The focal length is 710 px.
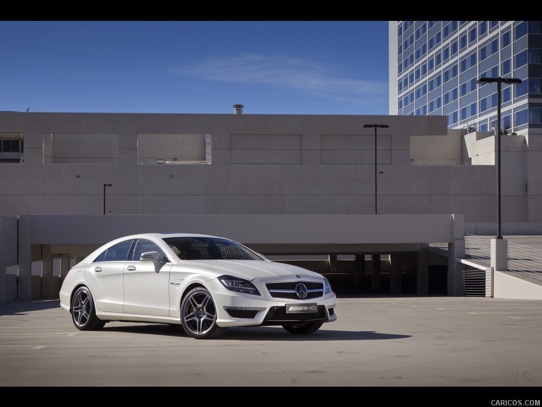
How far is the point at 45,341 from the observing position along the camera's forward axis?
32.7 feet

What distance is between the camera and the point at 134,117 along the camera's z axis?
60532mm

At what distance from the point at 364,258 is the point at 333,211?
522cm

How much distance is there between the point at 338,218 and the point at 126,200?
28381 mm

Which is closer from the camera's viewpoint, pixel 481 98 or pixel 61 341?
pixel 61 341

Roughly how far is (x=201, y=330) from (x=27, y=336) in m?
2.90

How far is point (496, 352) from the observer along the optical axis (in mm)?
8742

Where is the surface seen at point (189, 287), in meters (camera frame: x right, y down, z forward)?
(-1.14, 1.18, 10.02)

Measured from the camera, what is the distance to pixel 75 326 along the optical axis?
11794mm

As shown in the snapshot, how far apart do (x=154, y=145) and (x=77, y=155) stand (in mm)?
6944

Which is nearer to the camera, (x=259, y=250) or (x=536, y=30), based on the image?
(x=259, y=250)

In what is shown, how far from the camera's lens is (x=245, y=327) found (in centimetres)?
1197

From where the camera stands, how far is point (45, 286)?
41.2m

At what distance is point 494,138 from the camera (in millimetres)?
61386

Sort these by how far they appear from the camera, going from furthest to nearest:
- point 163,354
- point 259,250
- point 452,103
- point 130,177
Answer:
point 452,103
point 130,177
point 259,250
point 163,354

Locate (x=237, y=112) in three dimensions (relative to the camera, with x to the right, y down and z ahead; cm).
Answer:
(-309, -849, 6644)

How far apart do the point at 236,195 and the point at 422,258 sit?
21234 millimetres

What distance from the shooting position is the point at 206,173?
6084cm

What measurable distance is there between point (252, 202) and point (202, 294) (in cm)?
5184

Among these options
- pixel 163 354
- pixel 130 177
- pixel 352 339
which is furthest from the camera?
pixel 130 177

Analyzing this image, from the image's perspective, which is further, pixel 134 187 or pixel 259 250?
pixel 134 187

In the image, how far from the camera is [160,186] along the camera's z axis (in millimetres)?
60435

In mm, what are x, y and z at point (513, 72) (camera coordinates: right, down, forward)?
(21616, -11715, 63673)
